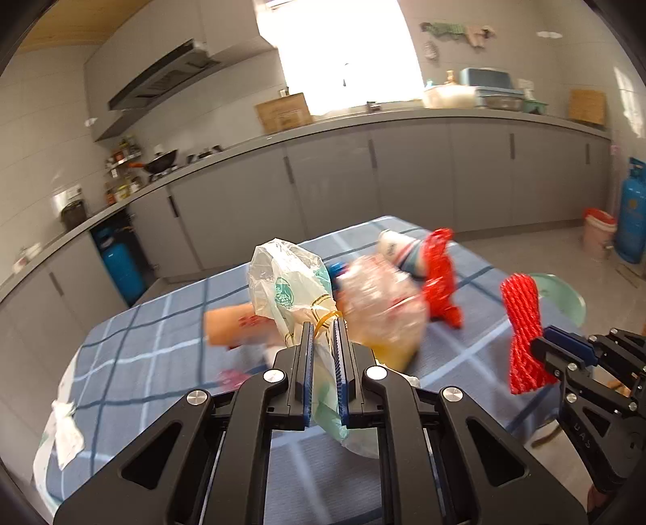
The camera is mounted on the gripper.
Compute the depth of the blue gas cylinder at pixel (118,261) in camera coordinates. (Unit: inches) 54.0
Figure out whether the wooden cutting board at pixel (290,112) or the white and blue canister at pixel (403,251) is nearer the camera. white and blue canister
